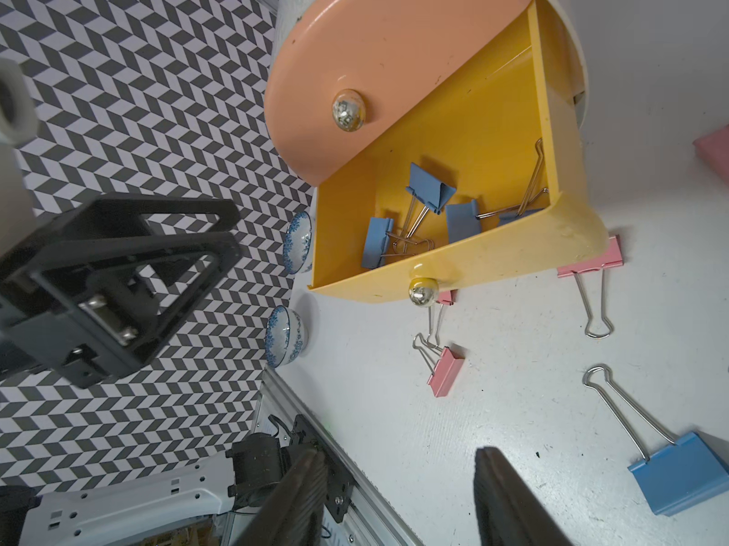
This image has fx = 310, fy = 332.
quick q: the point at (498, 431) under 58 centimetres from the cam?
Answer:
Yes
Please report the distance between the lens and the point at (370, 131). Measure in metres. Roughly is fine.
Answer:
0.23 metres
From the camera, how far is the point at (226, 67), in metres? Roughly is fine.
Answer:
0.61 metres
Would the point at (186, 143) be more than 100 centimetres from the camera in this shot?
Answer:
No
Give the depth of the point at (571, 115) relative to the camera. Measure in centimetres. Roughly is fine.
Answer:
17 centimetres
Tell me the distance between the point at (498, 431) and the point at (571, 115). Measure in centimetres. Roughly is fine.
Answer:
26 centimetres
